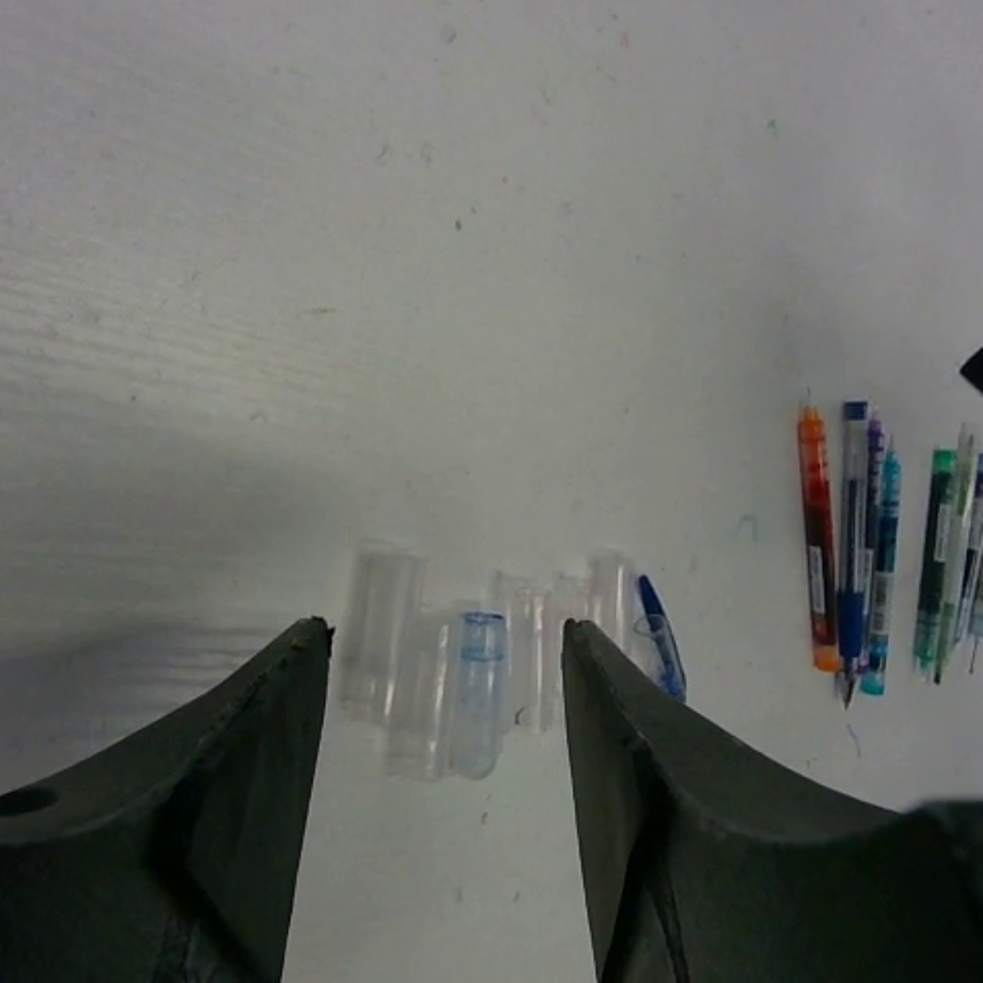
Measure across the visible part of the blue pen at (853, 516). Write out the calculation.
Actual size ≈ 13.3 cm
Opposite edges: (849, 699), (856, 402)
Apparent size = √((856 - 849)² + (699 - 402)²) = 297 px
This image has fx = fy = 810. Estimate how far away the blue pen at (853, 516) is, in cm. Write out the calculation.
Distance = focal length · actual size / apparent size = 810 · 13.3 / 297 = 36.3 cm
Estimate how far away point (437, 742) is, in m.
0.21
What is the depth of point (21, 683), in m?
0.14
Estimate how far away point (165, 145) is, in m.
0.15
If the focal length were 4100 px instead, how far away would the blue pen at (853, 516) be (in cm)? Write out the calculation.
Distance = focal length · actual size / apparent size = 4100 · 13.3 / 297 = 183.6 cm
